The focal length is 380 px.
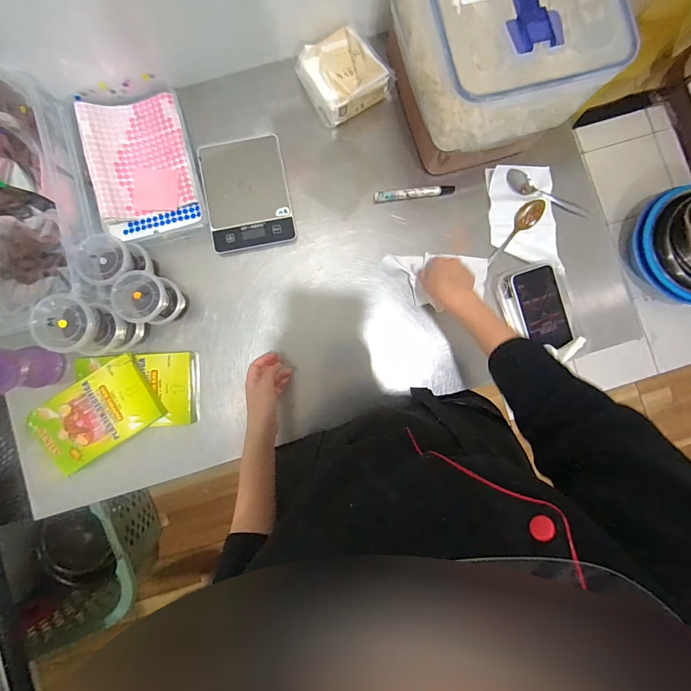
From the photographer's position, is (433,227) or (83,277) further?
(433,227)

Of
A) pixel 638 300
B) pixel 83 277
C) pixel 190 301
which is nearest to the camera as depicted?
pixel 83 277

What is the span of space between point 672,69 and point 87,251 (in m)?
1.965

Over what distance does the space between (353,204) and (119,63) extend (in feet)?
1.557

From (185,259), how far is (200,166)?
0.167m

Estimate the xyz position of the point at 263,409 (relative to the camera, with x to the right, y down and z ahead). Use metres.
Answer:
(-0.114, 0.086, 0.529)

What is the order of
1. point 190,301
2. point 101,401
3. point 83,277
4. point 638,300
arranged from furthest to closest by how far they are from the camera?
1. point 638,300
2. point 190,301
3. point 101,401
4. point 83,277

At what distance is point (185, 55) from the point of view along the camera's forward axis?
64.3cm

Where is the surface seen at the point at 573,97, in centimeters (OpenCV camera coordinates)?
(29.2, -32.0, 46.7)

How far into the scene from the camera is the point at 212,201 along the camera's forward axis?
0.641m

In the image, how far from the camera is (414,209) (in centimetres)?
68.0

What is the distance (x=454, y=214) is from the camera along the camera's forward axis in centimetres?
67.9

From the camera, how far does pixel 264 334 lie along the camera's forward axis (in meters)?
0.670

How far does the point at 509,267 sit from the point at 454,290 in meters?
0.200

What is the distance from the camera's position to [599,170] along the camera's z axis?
148.8 cm

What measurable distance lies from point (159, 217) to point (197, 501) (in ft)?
3.735

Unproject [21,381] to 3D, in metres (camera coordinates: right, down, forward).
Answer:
(-0.486, 0.051, 0.560)

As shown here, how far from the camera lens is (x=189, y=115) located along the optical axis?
63.4cm

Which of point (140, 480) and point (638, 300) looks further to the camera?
point (638, 300)

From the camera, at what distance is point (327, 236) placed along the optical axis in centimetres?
66.1

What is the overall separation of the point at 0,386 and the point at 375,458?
0.551 metres

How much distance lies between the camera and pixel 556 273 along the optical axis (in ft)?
2.119
